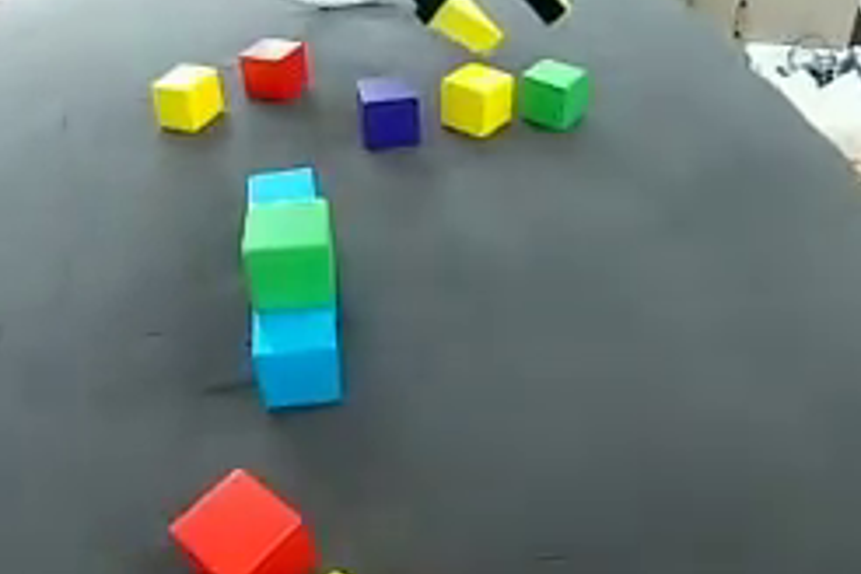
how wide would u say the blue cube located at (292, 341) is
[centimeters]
Approximately 3.1 cm

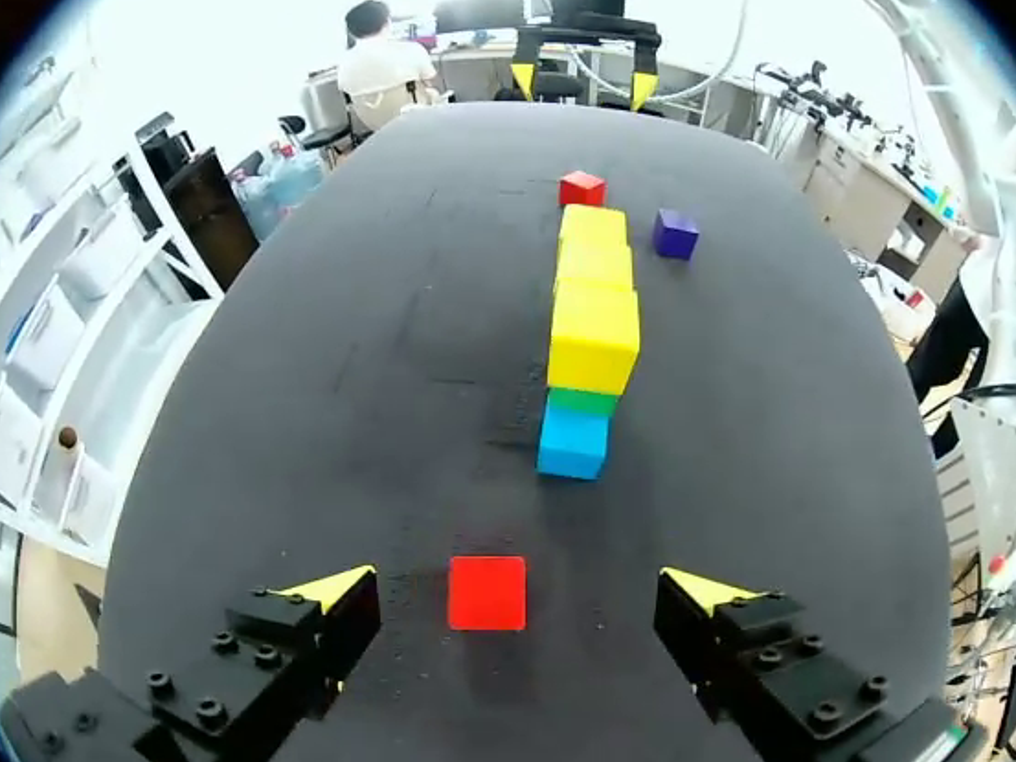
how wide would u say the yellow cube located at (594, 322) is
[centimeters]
Approximately 3.0 cm

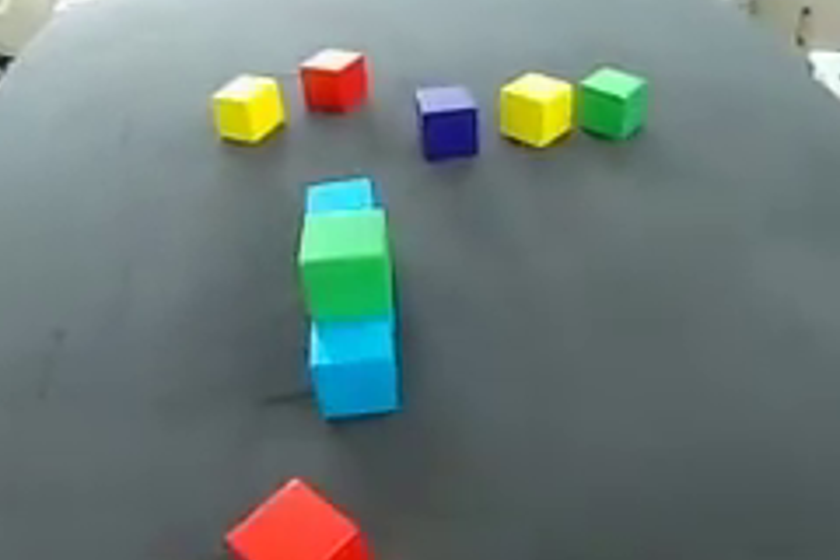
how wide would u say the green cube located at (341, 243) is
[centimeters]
Approximately 3.3 cm

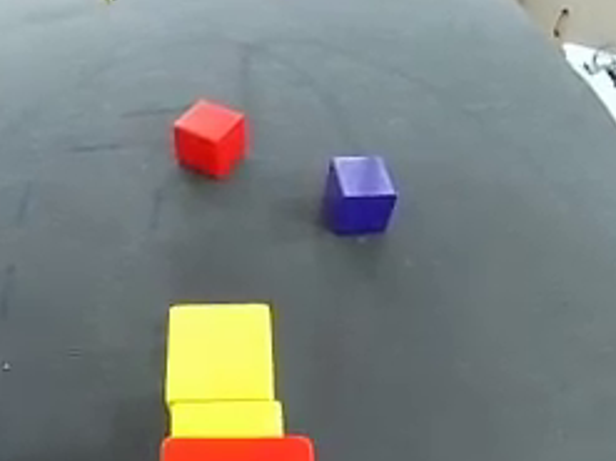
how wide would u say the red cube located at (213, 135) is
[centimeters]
Approximately 4.3 cm

